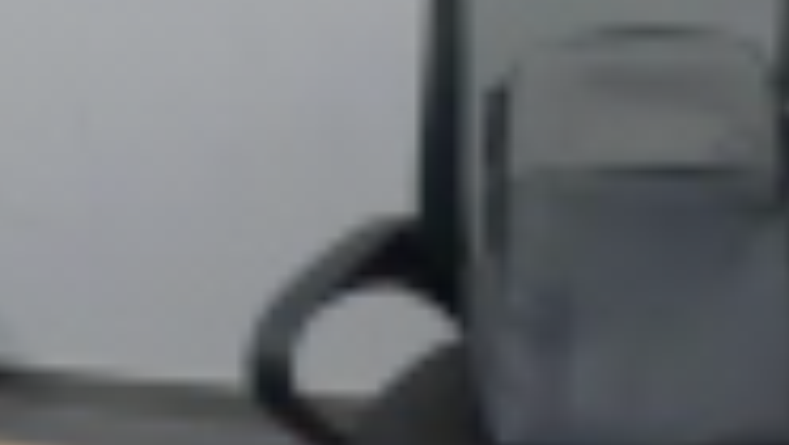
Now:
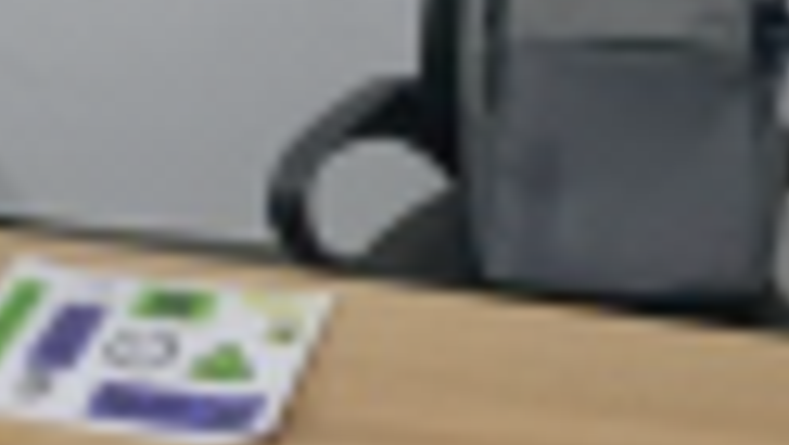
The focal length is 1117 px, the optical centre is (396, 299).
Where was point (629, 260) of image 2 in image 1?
[654, 417]
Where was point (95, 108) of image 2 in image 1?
[87, 251]
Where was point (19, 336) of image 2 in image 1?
out of view
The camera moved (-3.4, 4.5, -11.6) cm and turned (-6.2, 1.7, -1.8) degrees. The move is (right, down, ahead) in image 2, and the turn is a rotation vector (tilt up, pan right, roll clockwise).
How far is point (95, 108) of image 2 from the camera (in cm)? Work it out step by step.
Same point in image 1: (87, 251)
Lens distortion: too large to triangulate
Depth ≈ 191.0 cm
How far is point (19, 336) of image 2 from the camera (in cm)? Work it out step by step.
Same point in image 1: out of view, so can't triangulate
Depth ≈ 60.6 cm
